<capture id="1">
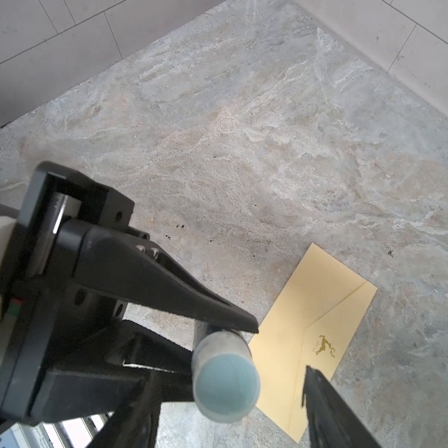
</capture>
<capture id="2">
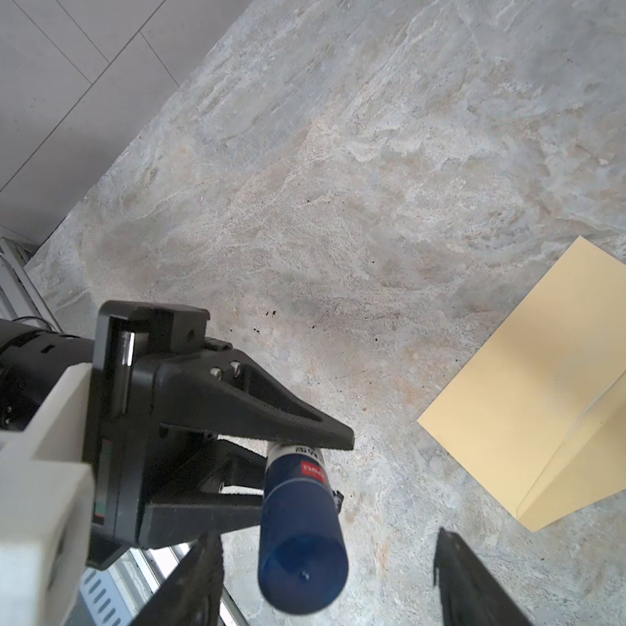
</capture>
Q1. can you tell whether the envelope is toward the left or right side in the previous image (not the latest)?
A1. Right

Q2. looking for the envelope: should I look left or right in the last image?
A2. Right

